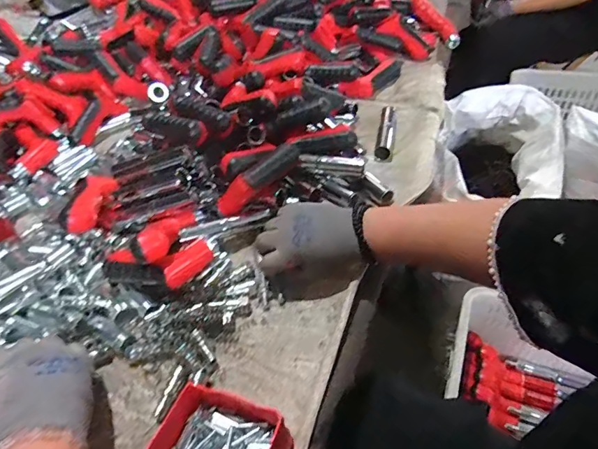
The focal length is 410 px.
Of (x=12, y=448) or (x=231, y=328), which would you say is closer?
(x=12, y=448)

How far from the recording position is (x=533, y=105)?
93.7 centimetres

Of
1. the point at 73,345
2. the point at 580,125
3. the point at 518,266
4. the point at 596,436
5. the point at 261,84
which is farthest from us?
the point at 580,125

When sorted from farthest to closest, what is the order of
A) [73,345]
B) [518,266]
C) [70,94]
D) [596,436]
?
[70,94] > [73,345] > [518,266] > [596,436]

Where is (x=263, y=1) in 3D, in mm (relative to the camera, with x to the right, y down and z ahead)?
(-74, -459, 854)

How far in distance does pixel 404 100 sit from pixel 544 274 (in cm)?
51.9

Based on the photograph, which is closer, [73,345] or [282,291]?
[73,345]

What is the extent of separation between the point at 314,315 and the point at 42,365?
0.274 metres

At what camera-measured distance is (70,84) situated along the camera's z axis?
0.825m

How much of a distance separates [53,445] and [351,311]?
0.300 m

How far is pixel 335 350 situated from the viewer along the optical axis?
1.463 ft

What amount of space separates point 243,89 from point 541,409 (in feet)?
2.805

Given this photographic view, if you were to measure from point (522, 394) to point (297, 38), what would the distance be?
868 mm

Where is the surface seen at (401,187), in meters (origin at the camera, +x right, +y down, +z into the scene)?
(0.153, -0.056, 0.613)

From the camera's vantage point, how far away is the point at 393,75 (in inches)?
34.08

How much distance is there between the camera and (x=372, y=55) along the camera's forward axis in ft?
2.927

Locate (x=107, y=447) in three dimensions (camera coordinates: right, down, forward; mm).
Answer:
(-194, 226, 425)

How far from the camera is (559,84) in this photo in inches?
54.79

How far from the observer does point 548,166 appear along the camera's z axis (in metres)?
0.798

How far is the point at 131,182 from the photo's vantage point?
23.99 inches

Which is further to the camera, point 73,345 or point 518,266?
point 73,345

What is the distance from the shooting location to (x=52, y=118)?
777mm

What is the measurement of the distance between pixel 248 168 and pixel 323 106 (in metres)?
0.159
